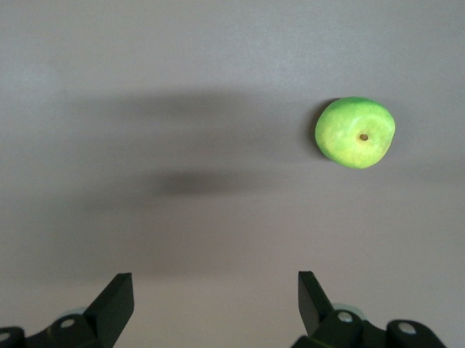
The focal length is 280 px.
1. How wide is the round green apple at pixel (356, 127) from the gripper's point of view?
roughly 8.0 centimeters
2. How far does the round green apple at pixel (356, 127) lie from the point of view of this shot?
roughly 29.4 centimeters
